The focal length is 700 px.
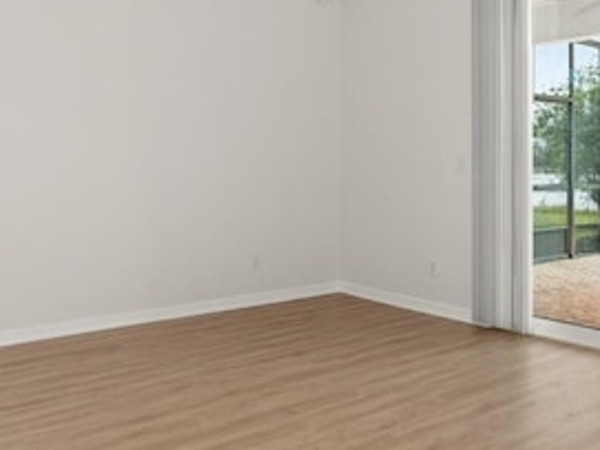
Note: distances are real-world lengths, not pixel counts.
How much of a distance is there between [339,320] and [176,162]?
5.70 feet

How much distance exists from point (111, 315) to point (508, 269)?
286 cm

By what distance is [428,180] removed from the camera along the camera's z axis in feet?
18.1

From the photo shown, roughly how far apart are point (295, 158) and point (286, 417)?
120 inches

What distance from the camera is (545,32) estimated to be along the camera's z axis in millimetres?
4681

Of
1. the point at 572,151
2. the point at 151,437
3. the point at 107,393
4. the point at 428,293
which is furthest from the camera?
the point at 428,293

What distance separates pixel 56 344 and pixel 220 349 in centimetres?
109

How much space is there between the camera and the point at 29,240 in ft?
15.7

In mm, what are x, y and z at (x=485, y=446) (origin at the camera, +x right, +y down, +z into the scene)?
(793, 927, 3012)

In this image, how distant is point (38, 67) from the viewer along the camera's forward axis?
15.5 ft

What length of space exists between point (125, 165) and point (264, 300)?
165 centimetres

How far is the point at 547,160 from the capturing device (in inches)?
187

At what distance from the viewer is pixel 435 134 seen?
5.43 meters

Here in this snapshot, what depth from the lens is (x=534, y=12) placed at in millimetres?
4724

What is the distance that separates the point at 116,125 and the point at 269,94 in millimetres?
1369

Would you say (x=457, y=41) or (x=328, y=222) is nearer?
(x=457, y=41)

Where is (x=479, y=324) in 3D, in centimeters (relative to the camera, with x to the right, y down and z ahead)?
(131, 71, 510)

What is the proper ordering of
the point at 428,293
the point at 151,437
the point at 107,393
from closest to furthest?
the point at 151,437
the point at 107,393
the point at 428,293

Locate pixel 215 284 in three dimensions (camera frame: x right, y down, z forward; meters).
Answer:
(-0.66, 0.46, 5.69)

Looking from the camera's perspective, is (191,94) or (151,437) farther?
(191,94)

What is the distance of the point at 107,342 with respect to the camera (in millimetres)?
4787

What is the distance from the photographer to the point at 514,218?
4844 mm

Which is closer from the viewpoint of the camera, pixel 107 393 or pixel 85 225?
pixel 107 393
